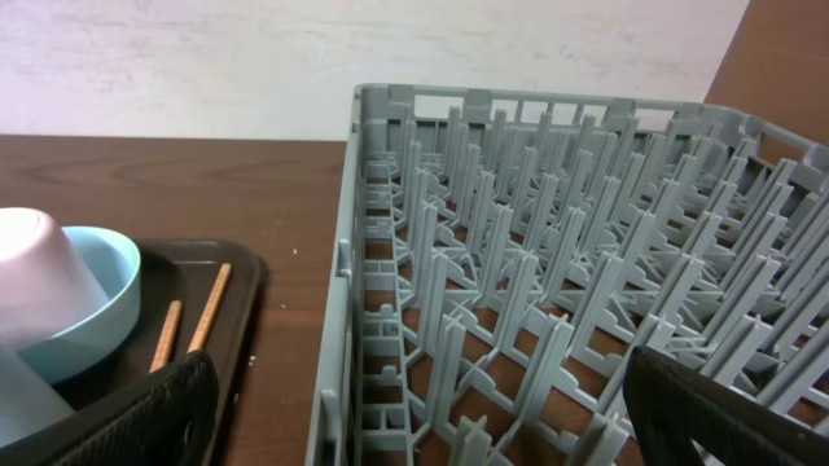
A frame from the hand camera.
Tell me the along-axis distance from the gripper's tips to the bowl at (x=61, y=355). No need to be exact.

12cm

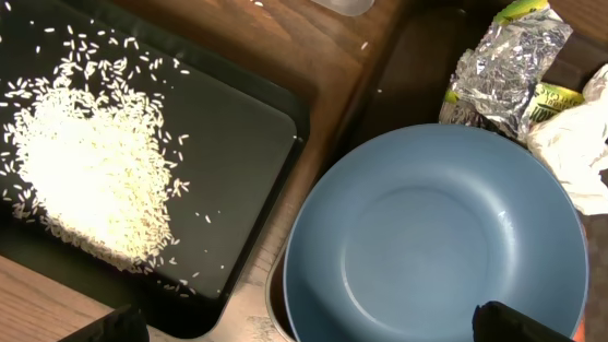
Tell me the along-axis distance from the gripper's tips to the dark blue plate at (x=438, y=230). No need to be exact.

17cm

